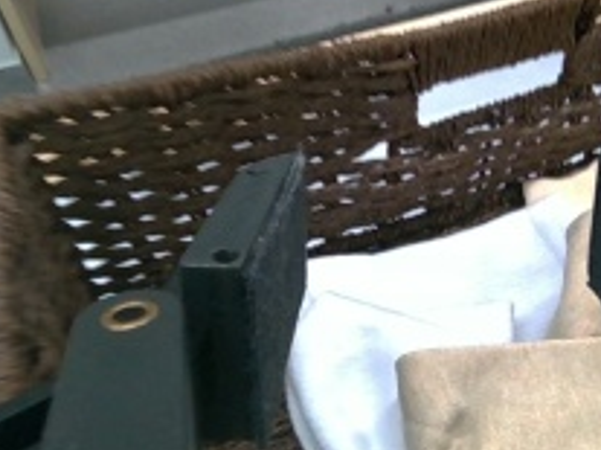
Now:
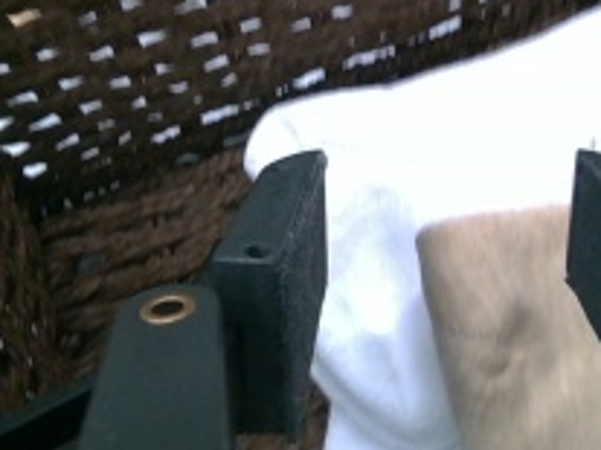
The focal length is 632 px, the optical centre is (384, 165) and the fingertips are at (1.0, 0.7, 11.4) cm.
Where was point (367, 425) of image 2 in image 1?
out of view
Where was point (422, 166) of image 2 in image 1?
[397, 314]
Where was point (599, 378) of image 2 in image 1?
out of view
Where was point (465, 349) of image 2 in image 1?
[424, 433]
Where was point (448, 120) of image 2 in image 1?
[414, 282]
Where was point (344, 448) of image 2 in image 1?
out of view
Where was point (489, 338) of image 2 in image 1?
[439, 427]
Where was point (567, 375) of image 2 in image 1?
out of view
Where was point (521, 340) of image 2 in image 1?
[459, 432]
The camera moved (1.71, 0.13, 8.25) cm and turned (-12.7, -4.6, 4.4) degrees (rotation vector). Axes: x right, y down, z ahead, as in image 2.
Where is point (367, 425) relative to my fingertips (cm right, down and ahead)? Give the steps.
In image 1: out of view, so can't triangulate
Depth by eye ≈ 15.0 cm
Right of the camera = (x − centre x) × depth / focal length = (367 − 384) × 15.0 / 632 = -0.4 cm
Down from the camera = (y − centre y) × depth / focal length = (425 − 165) × 15.0 / 632 = 6.2 cm
From the fingertips = (right, down, depth) − fingertips = (-0.4, 6.2, 15.0) − (1.0, 0.7, 11.4) = (-1.4, 5.5, 3.6) cm
Would closing now pinch that exact spot? no
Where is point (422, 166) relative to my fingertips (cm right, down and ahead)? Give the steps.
In image 1: (397, 314)
Lens distortion: small
With the camera's turn undone = (397, 314) rotated by (12.7, 4.6, -4.4) degrees = (453, 168)
Shift in x = 453 − 422 = 31 px
Pixels from centre = 453 − 384 = 69 px
Depth = (focal length × move right − pixels from centre × move ahead) / shift = (632 × 1.71 − 69 × 8.25) / 31 = (1080.72 − 569.25) / 31 = 511.47 / 31 = 16.5 cm
Right of the camera = (x − centre x) × depth / focal length = (422 − 384) × 16.5 / 632 = 1.0 cm
Down from the camera = (y − centre y) × depth / focal length = (166 − 165) × 16.5 / 632 = 0.0 cm
From the fingertips = (right, down, depth) − fingertips = (1.0, 0.0, 16.5) − (1.0, 0.7, 11.4) = (0.0, -0.7, 5.1) cm
Would closing now pinch that exact spot? no
